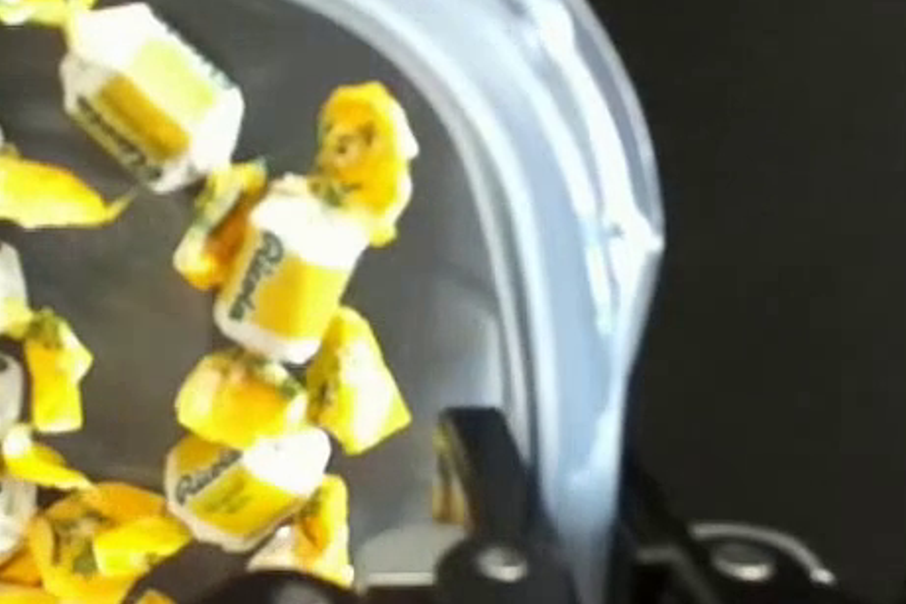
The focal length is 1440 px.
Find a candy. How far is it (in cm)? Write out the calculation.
Location: (236, 486)
Edges: (168, 496), (317, 487)
Size in pixels = √((317 − 168)² + (496 − 487)²) = 149 px
Physical size ≈ 2.0 cm
Depth = focal length × physical size / size in pixels = 1440 × 2.0 / 149 = 19.3 cm
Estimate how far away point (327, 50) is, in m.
0.178
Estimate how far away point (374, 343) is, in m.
0.187
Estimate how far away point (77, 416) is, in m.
0.197
